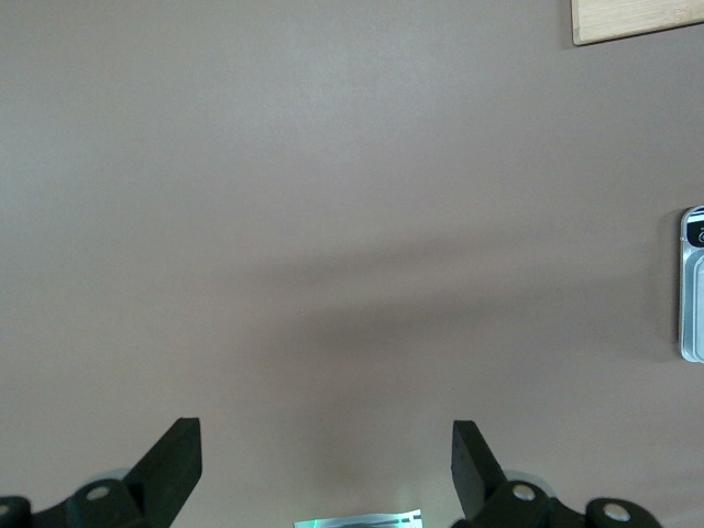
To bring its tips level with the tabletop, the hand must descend 15.0 inches.
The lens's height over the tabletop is 20.6 inches.
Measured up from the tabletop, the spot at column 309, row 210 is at 0.0 inches.
